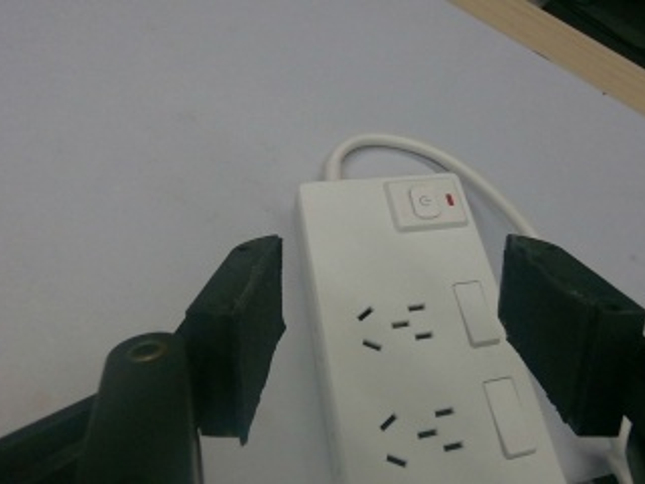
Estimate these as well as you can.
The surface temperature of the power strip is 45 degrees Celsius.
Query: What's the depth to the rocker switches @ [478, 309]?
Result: 7.5 inches
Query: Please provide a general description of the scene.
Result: A white power strip with sockets, switches and a white cord lies on a plain, pale grey surface. The two dark jaws of a gripper extend into view from the left and right. A light brown edge with a dark area beyond it is visible in the upper right corner.
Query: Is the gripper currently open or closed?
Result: The gripper is open, with a wide gap between its two jaws.
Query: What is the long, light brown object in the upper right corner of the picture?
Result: It is a straight edge or strip that looks like pale wood.
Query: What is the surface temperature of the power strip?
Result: 45 degrees Celsius.
